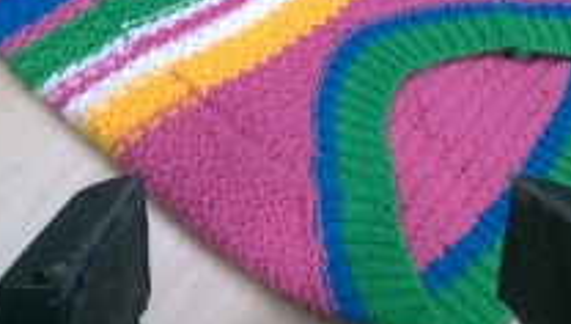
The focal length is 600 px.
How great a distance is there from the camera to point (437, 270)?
156 mm

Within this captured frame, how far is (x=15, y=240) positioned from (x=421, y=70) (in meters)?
0.131

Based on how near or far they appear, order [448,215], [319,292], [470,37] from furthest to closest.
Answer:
[470,37] > [448,215] > [319,292]

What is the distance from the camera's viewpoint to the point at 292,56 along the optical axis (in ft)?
0.608

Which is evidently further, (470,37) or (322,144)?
(470,37)

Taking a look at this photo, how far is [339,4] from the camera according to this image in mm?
200

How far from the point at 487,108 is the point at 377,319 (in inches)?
3.31

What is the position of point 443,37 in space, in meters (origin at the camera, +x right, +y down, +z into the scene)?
(0.052, -0.041, 0.200)

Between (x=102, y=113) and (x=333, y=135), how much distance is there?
0.210ft

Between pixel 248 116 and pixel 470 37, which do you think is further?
pixel 470 37

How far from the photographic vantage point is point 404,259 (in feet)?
0.496

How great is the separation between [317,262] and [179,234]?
36 millimetres

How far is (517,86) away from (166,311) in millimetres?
133

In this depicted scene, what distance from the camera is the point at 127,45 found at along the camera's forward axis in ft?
0.578

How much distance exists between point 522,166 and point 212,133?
0.093 m

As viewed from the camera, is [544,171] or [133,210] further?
[544,171]

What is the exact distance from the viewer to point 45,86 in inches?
6.56

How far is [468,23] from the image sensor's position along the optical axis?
0.670 feet

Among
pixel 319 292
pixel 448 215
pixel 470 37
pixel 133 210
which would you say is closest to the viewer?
pixel 133 210

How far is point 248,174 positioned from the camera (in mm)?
157

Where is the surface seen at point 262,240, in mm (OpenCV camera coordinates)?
(-6, 20, 148)

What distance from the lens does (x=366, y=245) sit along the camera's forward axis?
152 mm

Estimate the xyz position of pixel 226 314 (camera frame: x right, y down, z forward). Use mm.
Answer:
(-14, 37, 144)
